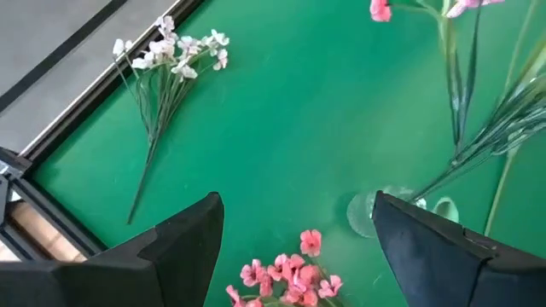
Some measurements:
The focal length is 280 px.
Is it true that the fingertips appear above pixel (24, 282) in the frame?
yes
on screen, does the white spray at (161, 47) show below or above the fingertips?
above
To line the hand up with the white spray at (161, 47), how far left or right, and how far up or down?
18.3cm left, then 6.8cm up
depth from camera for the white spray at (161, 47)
41.4cm
